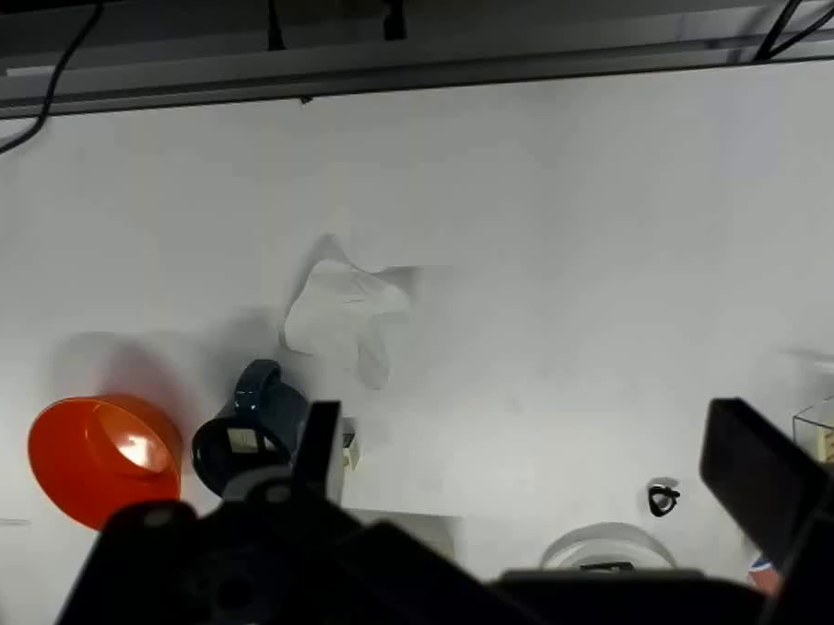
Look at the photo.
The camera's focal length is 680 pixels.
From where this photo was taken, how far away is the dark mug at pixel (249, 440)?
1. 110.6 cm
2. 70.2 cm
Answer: 2
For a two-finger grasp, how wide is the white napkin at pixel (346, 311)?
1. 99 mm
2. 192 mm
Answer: 1
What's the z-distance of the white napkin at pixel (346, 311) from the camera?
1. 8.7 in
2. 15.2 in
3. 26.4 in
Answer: 3
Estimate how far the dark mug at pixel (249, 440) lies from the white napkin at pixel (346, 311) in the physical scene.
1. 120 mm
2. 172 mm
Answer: 2
